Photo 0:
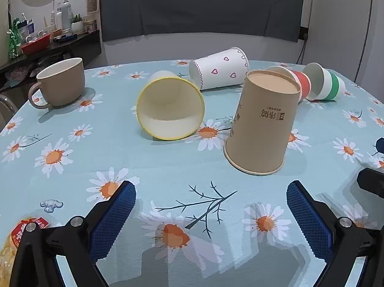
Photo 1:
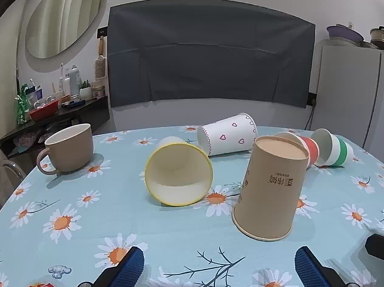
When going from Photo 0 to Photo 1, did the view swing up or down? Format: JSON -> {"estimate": "up"}
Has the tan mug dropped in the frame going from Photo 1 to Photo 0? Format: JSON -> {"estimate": "no"}
